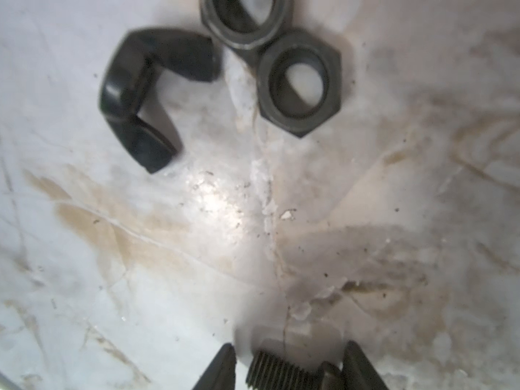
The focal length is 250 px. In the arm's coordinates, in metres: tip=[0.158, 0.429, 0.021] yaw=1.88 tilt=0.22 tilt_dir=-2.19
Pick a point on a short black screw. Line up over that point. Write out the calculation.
Short black screw: at (286, 381)
Where the gripper would land: (287, 357)
Gap right in the picture: about 0.001 m
Gap up in the picture: about -0.003 m
Picture right, in the arm's axes = (cos(yaw), sin(yaw)) = (cos(1.88), sin(1.88)) = (-0.304, 0.953)
Picture up, in the arm's axes = (-sin(yaw), cos(yaw)) = (-0.953, -0.304)
Move = gap right * picture right + gap up * picture up = 0.001 * (-0.304, 0.953) + (-0.003) * (-0.953, -0.304) = (0.003, 0.002) m
Target = tip + move = (0.158, 0.429) + (0.003, 0.002) = (0.161, 0.431) m
Distance to move = sqrt(0.003^2 + 0.002^2) = 0.004 m
Lined up before the move (within 0.02 m)? 0.004 < 0.02, so yes
